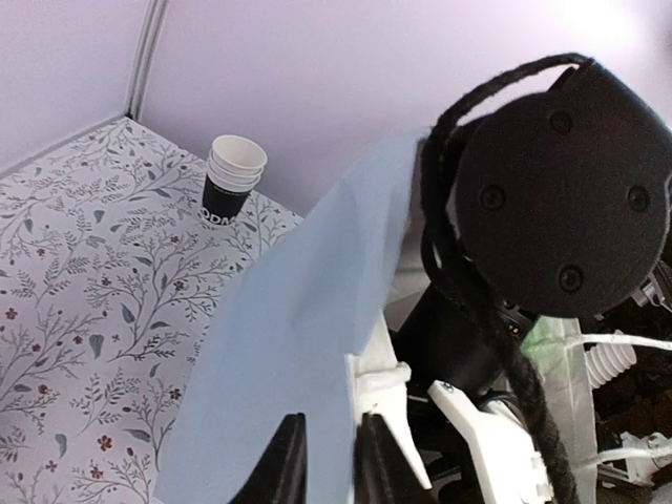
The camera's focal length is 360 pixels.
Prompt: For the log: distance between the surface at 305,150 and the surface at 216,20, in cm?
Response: Somewhere around 33.1 cm.

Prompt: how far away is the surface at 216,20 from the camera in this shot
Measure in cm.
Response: Looks like 59.0 cm.

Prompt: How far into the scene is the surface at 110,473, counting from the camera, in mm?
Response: Around 267 mm.

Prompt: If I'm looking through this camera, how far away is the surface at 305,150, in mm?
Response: That's 703 mm.

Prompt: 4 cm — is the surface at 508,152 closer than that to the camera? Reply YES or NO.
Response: NO

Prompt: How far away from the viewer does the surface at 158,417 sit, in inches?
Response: Looks like 13.3 in.

